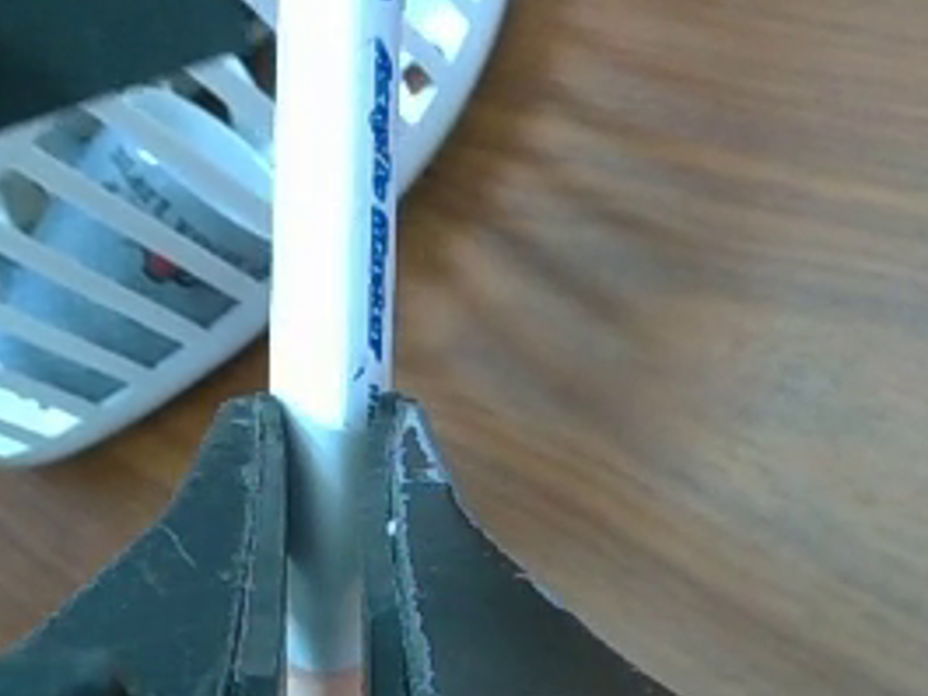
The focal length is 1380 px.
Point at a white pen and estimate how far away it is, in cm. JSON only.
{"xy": [337, 22], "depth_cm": 13.8}
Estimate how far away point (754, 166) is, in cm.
35.8
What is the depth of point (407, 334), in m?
0.399
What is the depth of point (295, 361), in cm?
14.1
